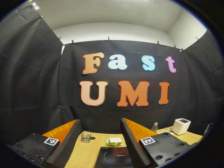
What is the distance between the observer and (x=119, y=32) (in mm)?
1817

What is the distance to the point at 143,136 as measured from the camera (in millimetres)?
82

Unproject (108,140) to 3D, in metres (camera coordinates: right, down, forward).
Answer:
(-0.006, 0.597, 0.617)

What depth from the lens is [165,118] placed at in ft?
2.54

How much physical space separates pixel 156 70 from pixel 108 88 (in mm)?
598

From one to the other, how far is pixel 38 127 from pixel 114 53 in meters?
1.21

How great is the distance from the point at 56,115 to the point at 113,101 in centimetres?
66.8

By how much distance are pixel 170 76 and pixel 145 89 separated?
40.0 cm

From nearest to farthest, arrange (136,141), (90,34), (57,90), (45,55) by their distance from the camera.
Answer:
(136,141) → (45,55) → (57,90) → (90,34)

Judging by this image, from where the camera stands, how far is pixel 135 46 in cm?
94.7

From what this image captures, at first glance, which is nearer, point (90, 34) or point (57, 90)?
point (57, 90)

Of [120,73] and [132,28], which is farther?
[132,28]

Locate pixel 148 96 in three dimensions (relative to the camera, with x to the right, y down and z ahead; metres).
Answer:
(0.399, 0.144, 0.838)

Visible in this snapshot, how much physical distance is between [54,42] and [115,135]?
1420mm

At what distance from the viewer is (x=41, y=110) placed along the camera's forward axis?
0.52 metres

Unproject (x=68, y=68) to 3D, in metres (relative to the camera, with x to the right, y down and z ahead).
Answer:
(-0.520, -0.222, 0.910)

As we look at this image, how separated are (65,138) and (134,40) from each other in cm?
128.3

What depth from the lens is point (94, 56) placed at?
0.94 metres

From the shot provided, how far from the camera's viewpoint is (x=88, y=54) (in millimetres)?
946

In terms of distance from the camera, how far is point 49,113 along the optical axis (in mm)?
639

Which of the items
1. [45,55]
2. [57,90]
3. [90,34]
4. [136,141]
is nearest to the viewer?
[136,141]

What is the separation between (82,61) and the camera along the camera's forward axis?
933 mm
